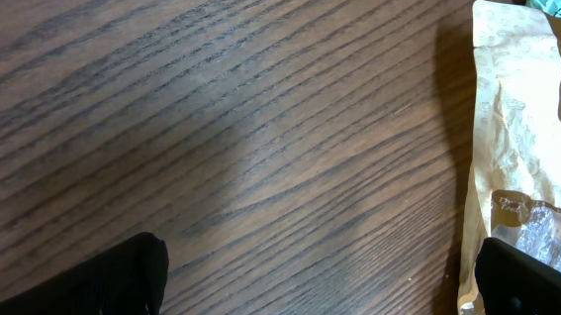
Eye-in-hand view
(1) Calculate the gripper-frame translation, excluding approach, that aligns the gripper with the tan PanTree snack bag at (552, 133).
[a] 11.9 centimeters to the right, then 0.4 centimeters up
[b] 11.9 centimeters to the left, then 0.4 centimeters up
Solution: a
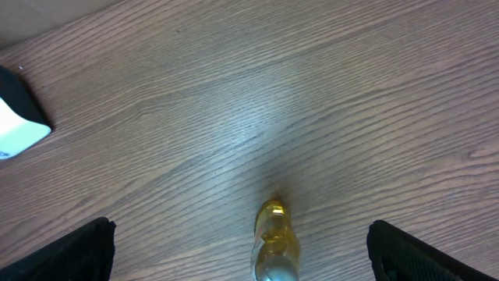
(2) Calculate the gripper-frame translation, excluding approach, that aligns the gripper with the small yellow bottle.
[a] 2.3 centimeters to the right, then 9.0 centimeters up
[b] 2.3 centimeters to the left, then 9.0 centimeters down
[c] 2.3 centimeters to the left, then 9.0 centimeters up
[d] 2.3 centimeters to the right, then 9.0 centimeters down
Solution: d
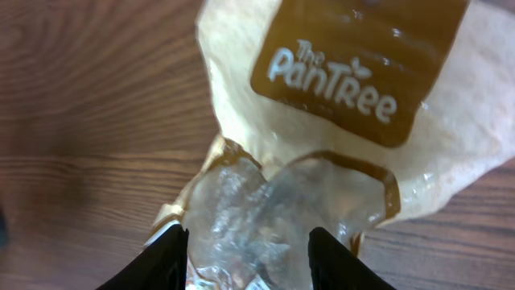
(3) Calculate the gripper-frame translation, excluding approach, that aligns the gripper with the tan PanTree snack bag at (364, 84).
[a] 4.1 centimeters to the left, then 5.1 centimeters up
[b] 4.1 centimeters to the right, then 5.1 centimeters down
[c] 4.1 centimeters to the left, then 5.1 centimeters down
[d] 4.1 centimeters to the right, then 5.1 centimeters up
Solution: d
